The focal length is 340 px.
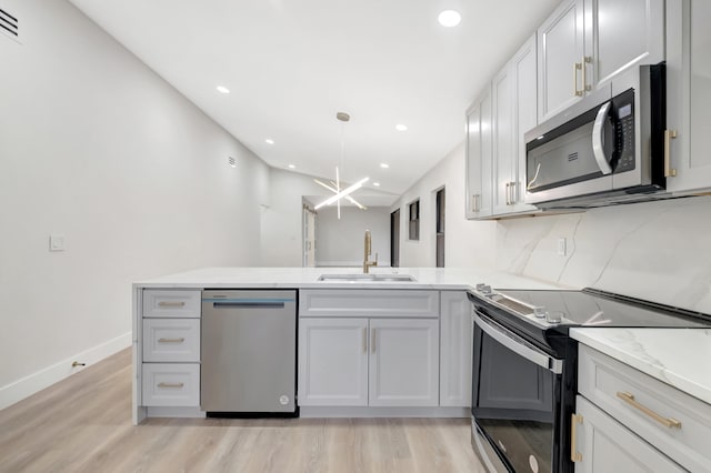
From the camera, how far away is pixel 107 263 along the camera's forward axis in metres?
3.30

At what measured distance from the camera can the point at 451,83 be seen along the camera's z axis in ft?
8.90

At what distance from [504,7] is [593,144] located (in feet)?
3.58

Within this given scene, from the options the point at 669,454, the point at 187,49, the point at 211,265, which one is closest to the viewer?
the point at 669,454

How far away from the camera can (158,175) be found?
4141 millimetres

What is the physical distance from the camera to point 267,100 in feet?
13.9

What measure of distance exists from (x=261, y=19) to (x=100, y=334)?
3178mm

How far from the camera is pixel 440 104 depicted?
10.3ft

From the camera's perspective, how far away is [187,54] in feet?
11.4

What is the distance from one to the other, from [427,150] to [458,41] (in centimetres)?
249

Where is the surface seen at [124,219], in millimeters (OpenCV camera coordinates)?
(-2430, -181, 3551)

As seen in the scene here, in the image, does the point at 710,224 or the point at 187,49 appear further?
the point at 187,49

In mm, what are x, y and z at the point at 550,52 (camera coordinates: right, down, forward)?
(1020, -961, 1762)

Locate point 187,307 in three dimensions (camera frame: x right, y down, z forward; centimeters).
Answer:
(-105, 44, 211)

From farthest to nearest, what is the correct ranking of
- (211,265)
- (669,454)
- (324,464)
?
(211,265), (324,464), (669,454)

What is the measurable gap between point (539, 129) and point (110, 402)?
3222mm

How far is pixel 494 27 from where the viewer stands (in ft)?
6.65

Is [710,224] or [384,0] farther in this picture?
[384,0]

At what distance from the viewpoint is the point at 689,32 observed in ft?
3.42

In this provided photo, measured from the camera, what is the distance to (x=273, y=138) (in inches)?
239

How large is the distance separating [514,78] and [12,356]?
3.91 meters

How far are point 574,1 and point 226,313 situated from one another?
247 cm

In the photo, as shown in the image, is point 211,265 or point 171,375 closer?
point 171,375
